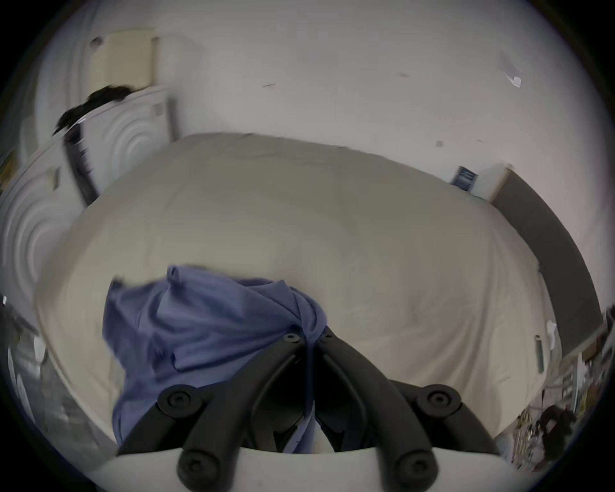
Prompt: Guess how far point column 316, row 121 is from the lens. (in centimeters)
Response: Approximately 81.5 cm.

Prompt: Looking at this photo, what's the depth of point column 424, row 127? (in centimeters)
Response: Approximately 74.1 cm.

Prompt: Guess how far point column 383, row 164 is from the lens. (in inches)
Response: Approximately 26.3 in.

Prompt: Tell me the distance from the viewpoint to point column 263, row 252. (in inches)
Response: Approximately 11.2 in.

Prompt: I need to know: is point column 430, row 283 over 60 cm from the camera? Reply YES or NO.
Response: NO.

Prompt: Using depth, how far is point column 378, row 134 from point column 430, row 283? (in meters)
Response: Approximately 0.888 m.

